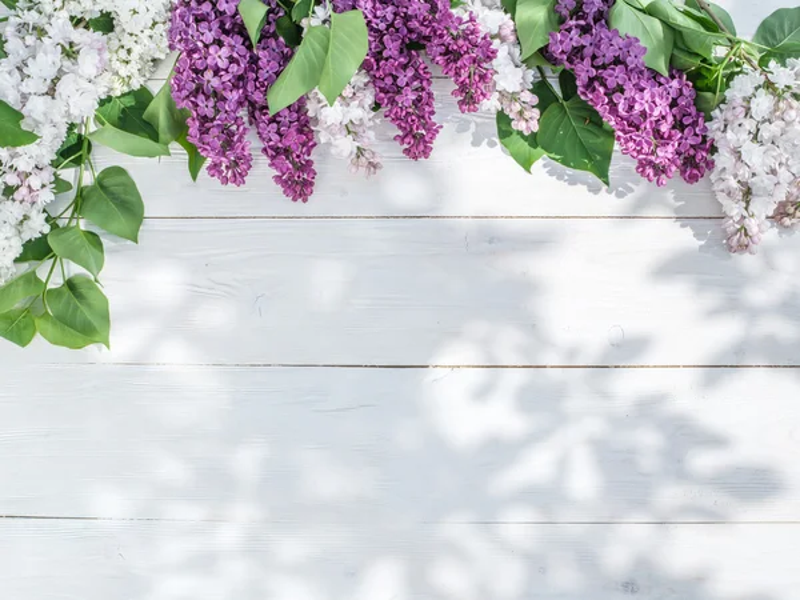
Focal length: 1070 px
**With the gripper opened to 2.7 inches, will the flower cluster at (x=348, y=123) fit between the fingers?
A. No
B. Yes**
B

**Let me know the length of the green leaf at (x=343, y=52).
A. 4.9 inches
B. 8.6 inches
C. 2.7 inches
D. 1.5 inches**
C

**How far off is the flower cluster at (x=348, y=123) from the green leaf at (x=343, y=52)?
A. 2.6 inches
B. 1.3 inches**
A

